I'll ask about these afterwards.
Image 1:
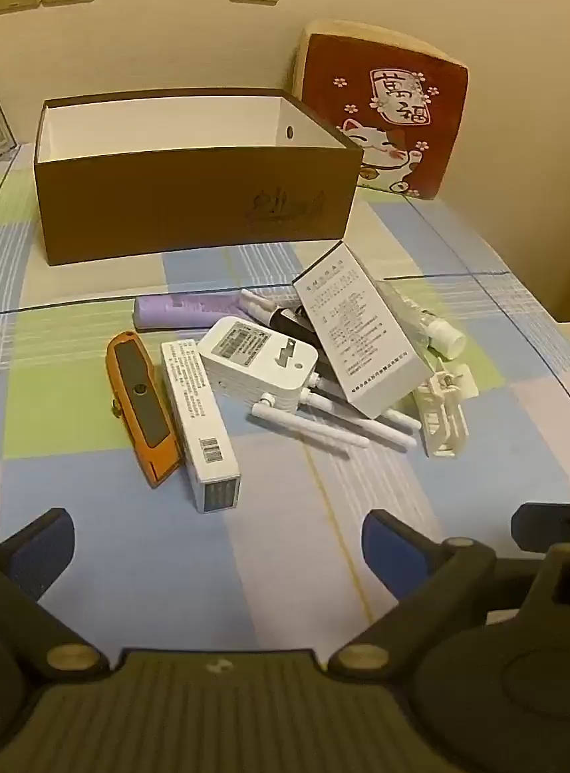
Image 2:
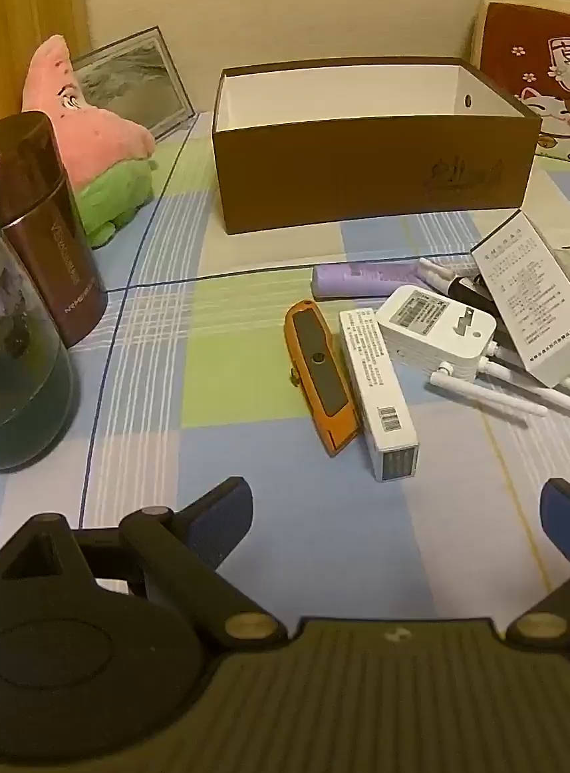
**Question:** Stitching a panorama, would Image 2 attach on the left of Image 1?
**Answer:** Yes.

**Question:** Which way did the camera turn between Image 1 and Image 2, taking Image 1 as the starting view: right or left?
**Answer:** Left.

